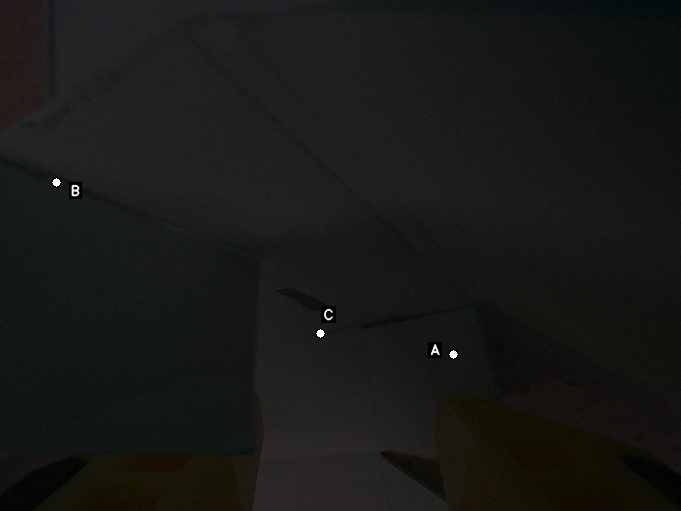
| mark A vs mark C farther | mark C |
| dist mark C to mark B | 9.1 centimetres |
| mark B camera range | 6.0 centimetres |
